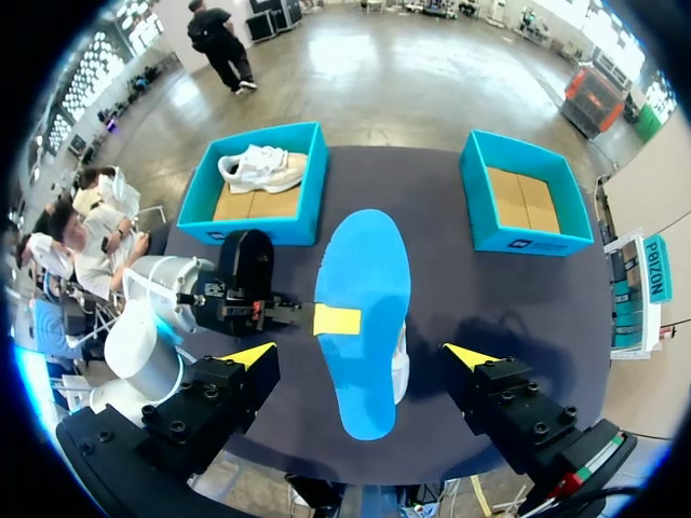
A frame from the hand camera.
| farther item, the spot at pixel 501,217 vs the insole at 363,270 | the spot at pixel 501,217 |
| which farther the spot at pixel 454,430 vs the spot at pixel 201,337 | the spot at pixel 201,337 |
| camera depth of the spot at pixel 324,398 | 0.465 metres |
